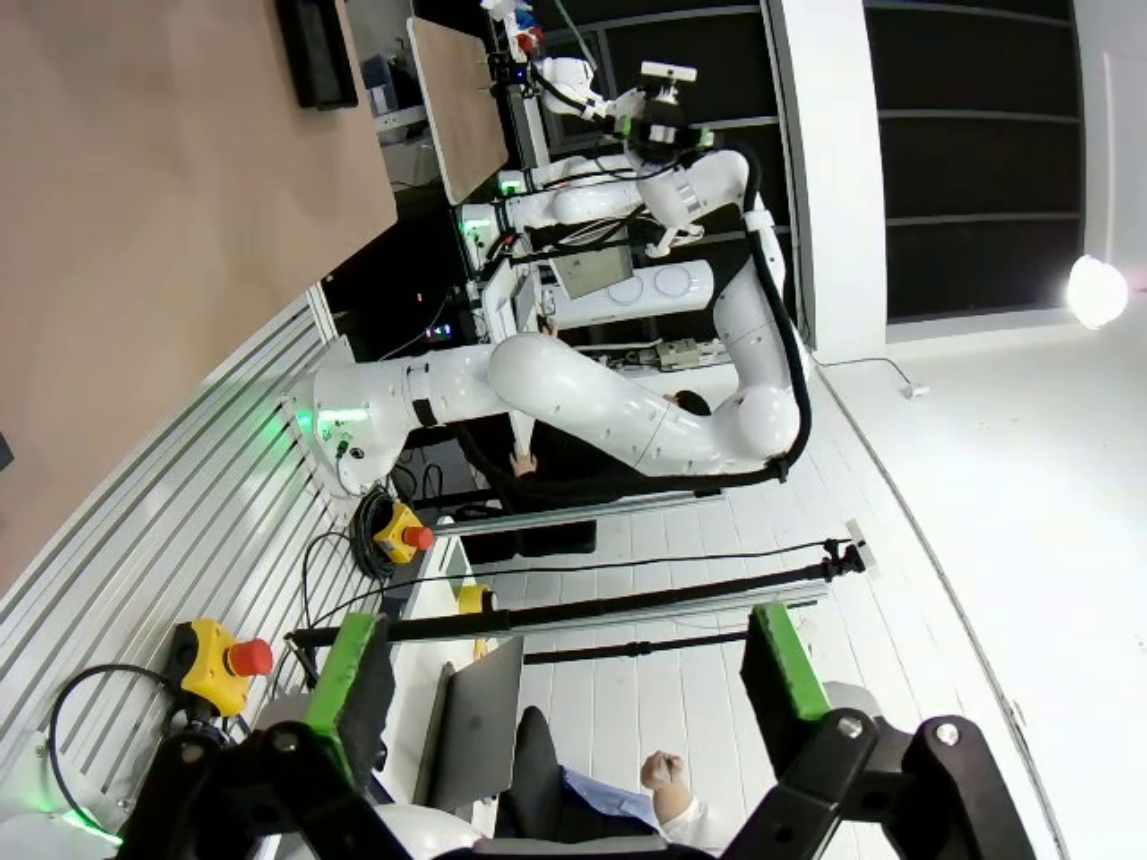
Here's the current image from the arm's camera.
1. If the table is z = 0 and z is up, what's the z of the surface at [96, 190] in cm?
roughly 0.0cm
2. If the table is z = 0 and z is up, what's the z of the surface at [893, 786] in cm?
roughly 39.9cm
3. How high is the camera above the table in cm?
roughly 36.7cm
